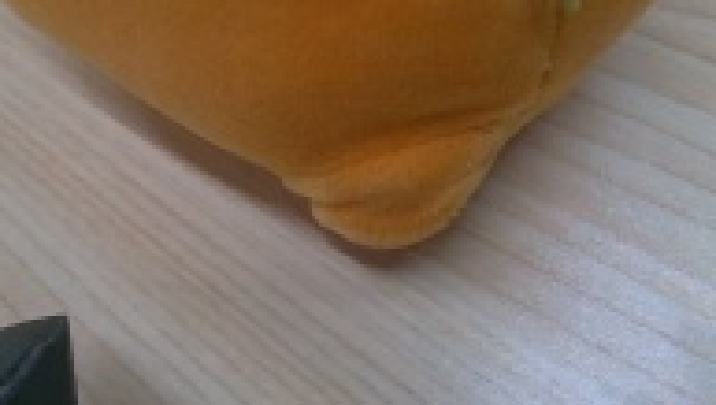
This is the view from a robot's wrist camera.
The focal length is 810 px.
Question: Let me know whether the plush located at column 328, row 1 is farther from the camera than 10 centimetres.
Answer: no

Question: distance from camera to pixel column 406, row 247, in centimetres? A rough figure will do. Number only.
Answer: 12

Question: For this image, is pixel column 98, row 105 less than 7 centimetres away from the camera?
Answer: no

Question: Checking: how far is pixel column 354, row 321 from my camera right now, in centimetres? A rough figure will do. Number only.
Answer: 11

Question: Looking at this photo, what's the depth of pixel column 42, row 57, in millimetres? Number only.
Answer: 141

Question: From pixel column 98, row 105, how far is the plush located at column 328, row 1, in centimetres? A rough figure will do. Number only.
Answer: 7

